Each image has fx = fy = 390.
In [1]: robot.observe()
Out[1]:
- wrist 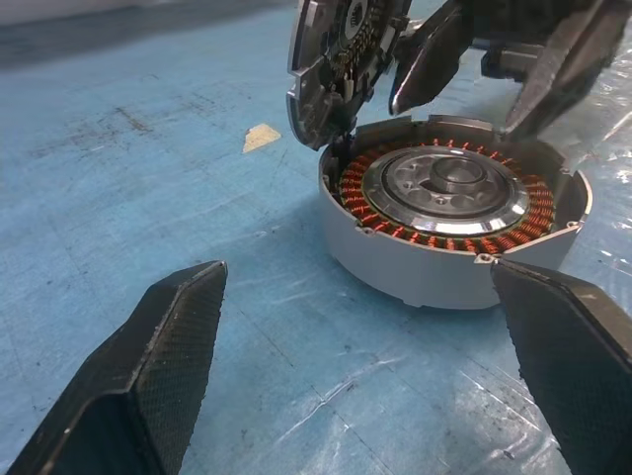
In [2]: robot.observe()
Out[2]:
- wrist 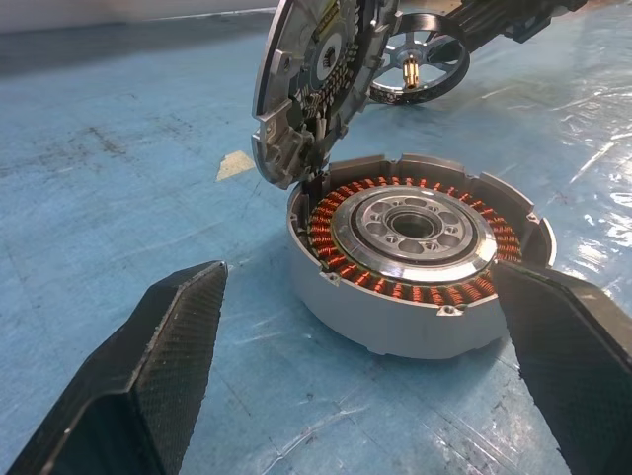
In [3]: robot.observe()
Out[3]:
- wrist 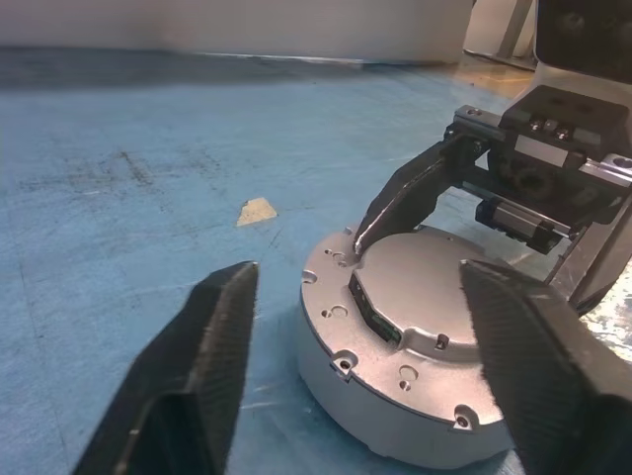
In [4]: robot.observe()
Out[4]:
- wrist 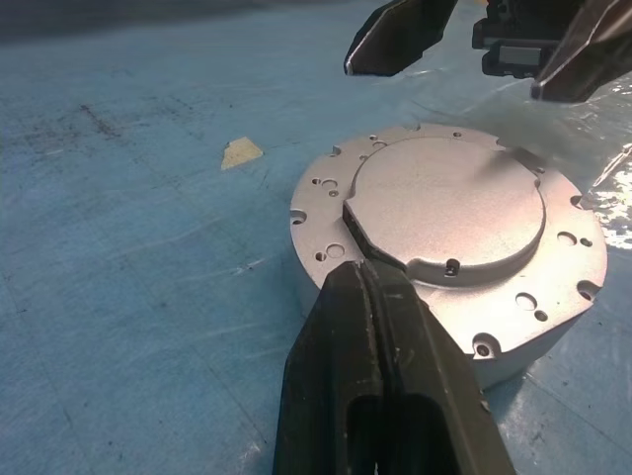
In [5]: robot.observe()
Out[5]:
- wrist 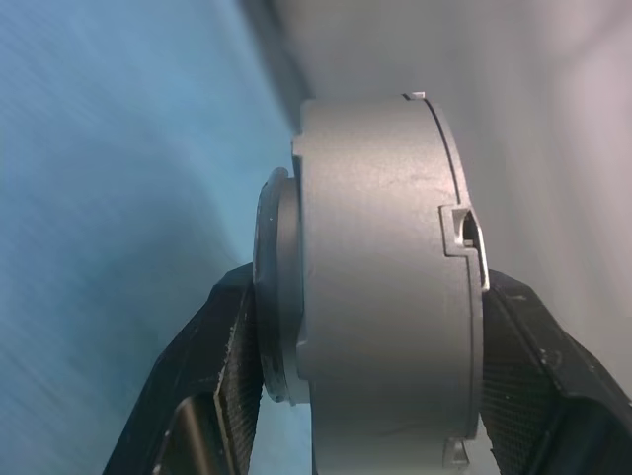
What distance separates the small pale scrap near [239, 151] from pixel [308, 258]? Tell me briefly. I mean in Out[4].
Around 129 millimetres.
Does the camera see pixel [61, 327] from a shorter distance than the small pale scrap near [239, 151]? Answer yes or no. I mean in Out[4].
Yes
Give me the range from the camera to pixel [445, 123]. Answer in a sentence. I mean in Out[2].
The depth is 295 millimetres.
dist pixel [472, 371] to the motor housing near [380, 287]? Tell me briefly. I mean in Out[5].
About 23 millimetres, straight-line.
